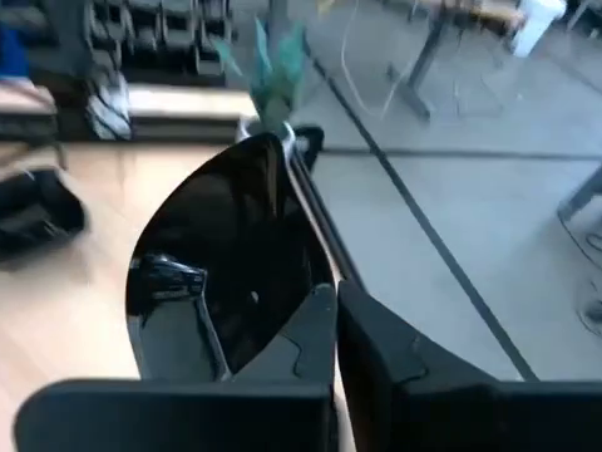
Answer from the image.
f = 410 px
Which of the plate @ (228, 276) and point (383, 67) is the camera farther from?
point (383, 67)

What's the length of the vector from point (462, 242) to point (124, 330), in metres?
~2.10m

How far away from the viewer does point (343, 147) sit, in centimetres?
~257cm

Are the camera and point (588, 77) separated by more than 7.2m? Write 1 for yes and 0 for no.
0

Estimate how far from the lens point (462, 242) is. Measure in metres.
~2.17m

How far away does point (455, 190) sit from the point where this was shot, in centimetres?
~252cm

